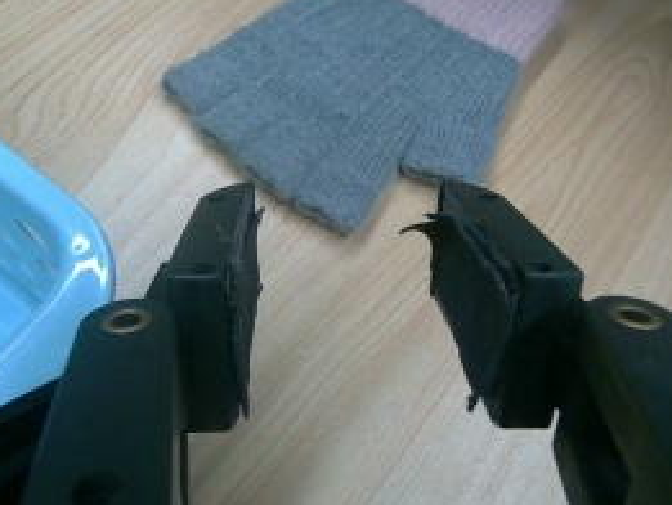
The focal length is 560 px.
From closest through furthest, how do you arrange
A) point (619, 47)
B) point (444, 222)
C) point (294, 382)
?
point (444, 222)
point (294, 382)
point (619, 47)

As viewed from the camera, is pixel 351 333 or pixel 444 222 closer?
pixel 444 222

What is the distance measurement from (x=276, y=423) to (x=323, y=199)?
7.3cm

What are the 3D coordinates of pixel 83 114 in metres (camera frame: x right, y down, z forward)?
(-0.091, -0.049, 0.195)

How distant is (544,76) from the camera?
0.24 m

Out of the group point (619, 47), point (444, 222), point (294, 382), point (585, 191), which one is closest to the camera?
point (444, 222)

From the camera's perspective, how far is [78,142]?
0.19 m

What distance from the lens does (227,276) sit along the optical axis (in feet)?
0.26

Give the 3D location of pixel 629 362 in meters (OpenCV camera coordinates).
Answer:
(0.034, 0.013, 0.067)

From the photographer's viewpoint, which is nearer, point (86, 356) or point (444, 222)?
point (86, 356)

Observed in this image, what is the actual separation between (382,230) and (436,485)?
0.08 metres

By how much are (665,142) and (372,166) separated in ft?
0.44

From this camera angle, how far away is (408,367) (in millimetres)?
175

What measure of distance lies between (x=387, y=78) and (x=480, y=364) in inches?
5.95

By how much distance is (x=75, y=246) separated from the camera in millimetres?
85

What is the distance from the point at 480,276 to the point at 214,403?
0.149 ft

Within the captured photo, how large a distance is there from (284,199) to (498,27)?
12.2cm

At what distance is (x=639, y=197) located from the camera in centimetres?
22.3

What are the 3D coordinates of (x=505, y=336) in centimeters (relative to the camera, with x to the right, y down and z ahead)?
(2.4, 1.2, 8.2)

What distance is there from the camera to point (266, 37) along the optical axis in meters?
0.22

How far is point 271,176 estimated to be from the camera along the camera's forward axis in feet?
0.62

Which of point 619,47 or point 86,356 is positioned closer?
point 86,356

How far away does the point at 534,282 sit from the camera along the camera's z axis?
0.08 metres
